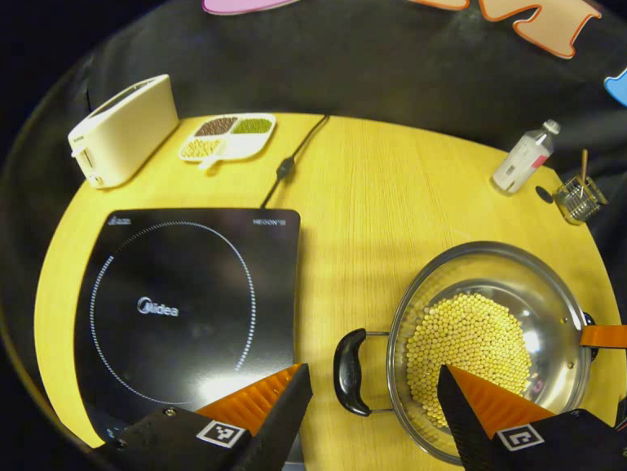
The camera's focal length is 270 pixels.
The divided dish seen at (x=227, y=135) sits deeper in the scene than the steel pot seen at (x=499, y=278), by 0.203 meters.
The range offset of the bottle seen at (x=525, y=157) beyond the black induction cooktop seen at (x=181, y=307) is 0.076 meters.
The camera is separated from the spot at (x=242, y=197) by 0.356 meters.
